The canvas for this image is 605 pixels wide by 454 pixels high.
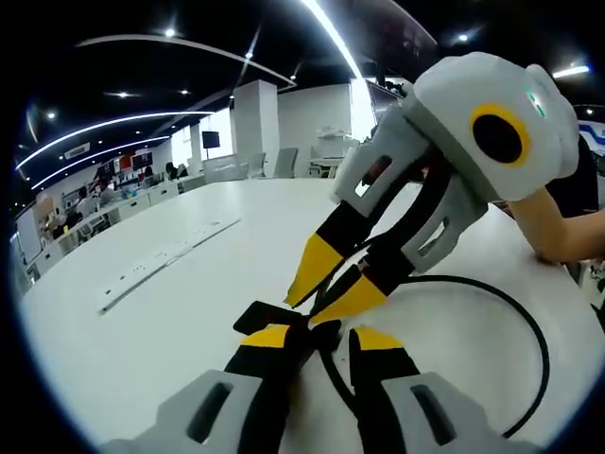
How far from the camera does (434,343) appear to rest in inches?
4.11

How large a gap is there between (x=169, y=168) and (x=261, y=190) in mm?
3686

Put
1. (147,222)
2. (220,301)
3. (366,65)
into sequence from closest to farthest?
(220,301) → (147,222) → (366,65)

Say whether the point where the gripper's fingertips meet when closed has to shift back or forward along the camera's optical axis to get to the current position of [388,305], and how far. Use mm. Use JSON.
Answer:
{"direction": "forward", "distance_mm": 22}

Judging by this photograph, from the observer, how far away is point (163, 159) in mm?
5468

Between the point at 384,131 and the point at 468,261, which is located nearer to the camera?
the point at 384,131

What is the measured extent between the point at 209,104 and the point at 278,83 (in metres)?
2.12

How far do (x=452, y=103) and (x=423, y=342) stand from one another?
0.457 feet

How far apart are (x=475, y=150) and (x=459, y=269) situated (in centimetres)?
16.0

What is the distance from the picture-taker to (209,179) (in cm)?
208.4

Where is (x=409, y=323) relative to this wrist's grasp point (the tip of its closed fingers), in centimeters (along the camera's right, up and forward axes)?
(7.3, -1.7, 0.2)

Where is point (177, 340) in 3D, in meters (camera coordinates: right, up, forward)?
(-0.110, -0.085, 0.114)

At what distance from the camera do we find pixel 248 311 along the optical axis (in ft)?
0.49

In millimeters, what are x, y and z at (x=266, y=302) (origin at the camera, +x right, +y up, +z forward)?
(-42, -59, 161)

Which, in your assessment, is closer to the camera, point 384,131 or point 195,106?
point 384,131

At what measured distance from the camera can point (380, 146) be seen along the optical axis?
3.68 inches

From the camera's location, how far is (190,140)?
531.9cm

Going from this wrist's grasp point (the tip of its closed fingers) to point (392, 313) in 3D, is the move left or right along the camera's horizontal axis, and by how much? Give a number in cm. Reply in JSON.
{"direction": "right", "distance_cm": 6.2}

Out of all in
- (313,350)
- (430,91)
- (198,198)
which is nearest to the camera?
(430,91)

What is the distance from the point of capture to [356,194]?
0.10 metres

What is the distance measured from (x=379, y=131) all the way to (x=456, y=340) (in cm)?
14.6

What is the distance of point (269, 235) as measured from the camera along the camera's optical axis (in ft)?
0.96

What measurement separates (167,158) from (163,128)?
1.23 meters

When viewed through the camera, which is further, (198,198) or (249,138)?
(249,138)

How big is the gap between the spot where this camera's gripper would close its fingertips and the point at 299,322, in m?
0.02

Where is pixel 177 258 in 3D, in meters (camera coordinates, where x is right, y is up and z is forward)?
(-0.197, -0.036, 0.234)

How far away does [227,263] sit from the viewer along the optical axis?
0.22 metres
